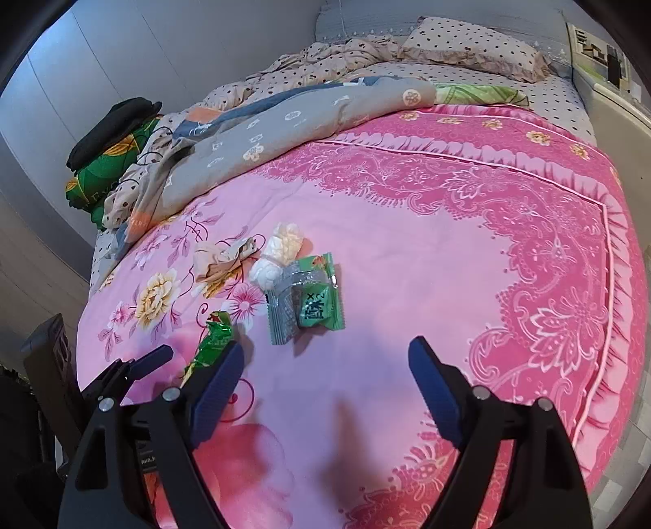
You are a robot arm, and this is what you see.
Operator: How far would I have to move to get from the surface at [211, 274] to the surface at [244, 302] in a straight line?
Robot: approx. 2.3in
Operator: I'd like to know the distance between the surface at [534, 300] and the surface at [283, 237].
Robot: approx. 9.9in
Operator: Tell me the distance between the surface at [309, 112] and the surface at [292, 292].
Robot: approx. 19.8in
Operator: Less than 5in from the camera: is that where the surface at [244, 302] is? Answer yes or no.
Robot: no
